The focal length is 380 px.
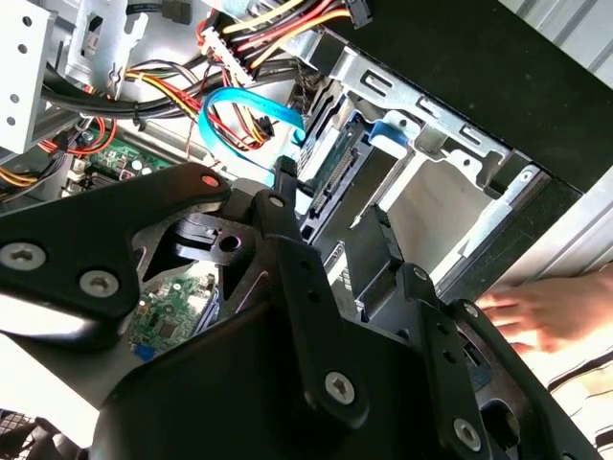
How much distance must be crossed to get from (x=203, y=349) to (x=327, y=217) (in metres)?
0.127

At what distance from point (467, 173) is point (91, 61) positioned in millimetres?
230

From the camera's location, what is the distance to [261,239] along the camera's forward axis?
0.099 m

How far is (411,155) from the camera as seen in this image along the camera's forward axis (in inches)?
6.88

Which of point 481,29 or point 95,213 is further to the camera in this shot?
point 481,29

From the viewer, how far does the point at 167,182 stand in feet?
0.320

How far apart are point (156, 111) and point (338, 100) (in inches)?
5.13

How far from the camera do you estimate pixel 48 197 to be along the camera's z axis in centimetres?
33.6

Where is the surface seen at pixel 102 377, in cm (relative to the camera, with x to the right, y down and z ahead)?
(-3.3, 2.5, 6.2)

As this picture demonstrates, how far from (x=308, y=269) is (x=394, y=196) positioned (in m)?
0.106

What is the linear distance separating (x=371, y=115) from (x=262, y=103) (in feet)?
0.199

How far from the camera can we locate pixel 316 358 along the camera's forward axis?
0.220 ft

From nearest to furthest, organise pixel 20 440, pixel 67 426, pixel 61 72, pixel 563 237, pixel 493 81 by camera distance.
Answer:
pixel 67 426
pixel 493 81
pixel 61 72
pixel 20 440
pixel 563 237

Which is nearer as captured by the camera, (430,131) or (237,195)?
(237,195)

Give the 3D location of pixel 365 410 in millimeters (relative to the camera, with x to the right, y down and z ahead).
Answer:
(10, 30, 63)

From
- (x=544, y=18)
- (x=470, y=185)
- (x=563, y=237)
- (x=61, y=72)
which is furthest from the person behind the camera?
(x=563, y=237)

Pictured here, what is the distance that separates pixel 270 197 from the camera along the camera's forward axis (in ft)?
0.376

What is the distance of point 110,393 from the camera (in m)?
0.059

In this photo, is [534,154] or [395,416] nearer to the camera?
[395,416]

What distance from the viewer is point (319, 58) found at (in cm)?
13.7

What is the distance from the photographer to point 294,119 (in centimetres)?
20.8

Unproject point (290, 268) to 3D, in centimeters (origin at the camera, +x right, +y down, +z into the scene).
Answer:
(-0.3, 0.9, 8.6)

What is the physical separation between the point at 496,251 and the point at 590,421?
415 mm
